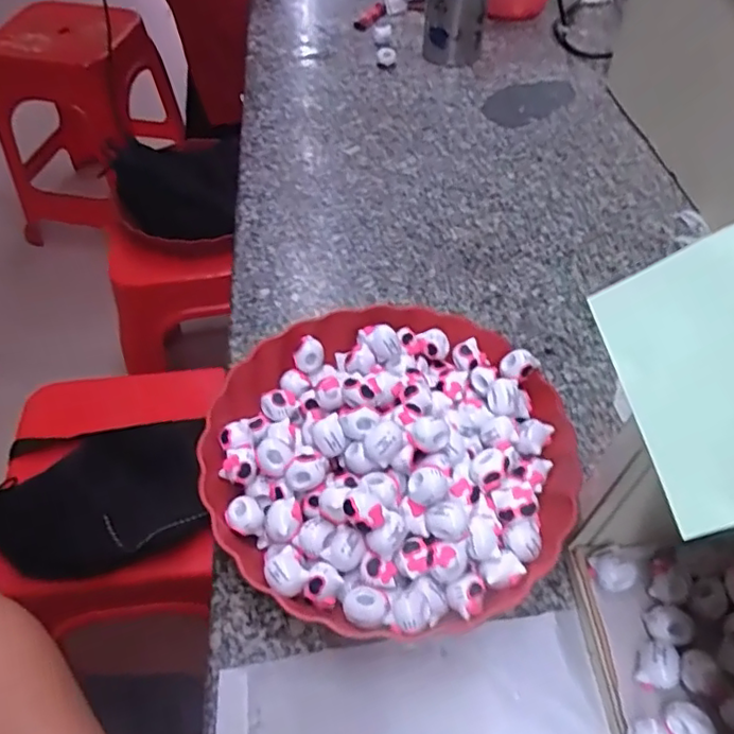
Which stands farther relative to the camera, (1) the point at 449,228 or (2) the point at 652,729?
(1) the point at 449,228

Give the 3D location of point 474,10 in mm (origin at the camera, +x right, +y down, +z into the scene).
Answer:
(154, -509, 889)

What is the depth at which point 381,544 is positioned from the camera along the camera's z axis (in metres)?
0.365

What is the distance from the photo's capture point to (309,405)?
443 mm

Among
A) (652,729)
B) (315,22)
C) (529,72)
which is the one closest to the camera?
(652,729)

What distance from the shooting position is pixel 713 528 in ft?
0.615

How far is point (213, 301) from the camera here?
3.361ft

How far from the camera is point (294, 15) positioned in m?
1.046

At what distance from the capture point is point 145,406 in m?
0.856

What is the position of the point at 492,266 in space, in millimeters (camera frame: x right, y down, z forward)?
(124, -99, 615)

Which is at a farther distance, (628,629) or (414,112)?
(414,112)

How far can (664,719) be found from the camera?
33.5cm

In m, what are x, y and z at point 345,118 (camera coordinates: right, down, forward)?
(-0.028, -0.318, 0.797)

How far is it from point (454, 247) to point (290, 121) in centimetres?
31.2

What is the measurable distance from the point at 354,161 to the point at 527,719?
589 millimetres

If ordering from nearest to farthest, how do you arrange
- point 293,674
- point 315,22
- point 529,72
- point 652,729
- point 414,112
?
point 652,729
point 293,674
point 414,112
point 529,72
point 315,22

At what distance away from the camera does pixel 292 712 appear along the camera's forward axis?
355mm

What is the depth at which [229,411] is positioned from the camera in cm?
44.4

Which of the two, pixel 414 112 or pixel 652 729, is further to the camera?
pixel 414 112

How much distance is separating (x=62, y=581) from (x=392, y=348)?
466 millimetres

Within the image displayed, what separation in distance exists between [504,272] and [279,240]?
0.226 metres

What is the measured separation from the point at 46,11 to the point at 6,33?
0.194m

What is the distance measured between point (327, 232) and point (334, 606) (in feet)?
1.262
